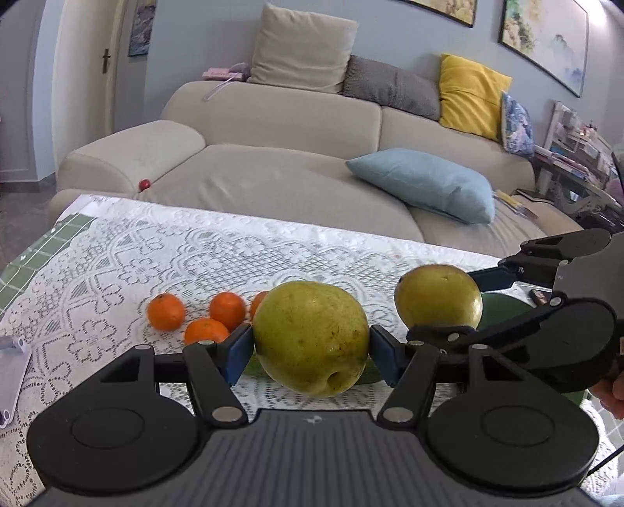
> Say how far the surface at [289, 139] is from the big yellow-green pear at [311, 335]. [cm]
around 116.7 cm
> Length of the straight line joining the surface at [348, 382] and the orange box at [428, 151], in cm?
no orange box in this image
